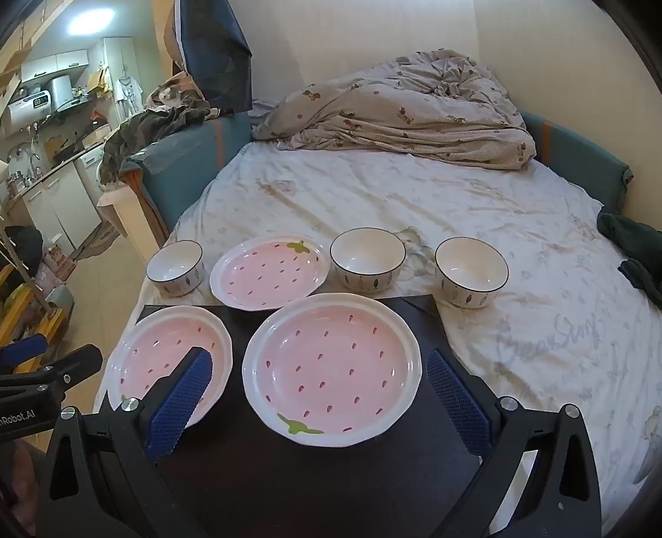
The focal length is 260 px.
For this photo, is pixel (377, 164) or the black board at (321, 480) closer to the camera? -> the black board at (321, 480)
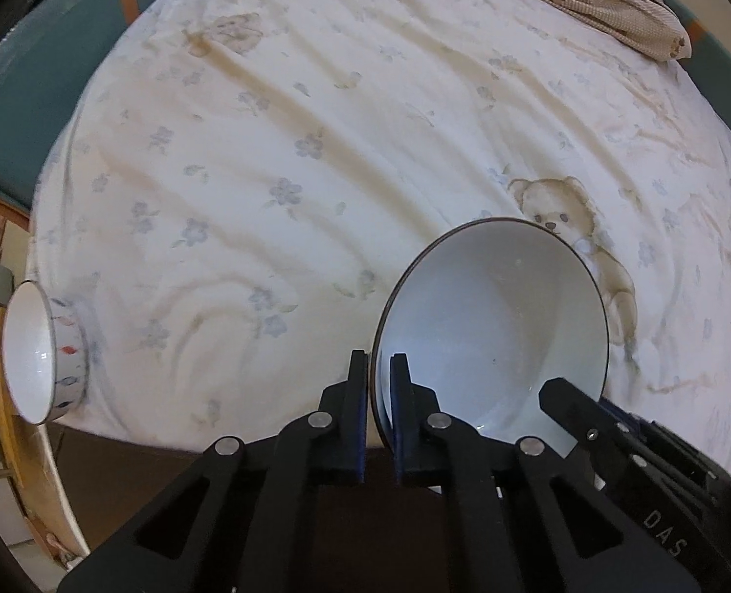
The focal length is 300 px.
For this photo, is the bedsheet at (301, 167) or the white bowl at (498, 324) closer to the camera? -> the white bowl
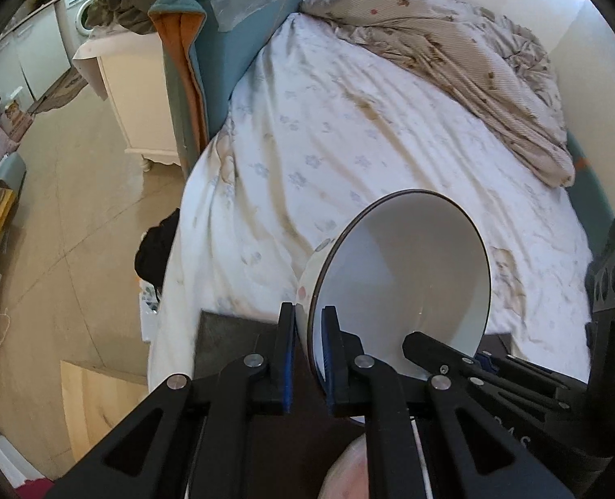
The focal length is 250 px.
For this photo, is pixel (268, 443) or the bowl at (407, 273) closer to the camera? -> the bowl at (407, 273)
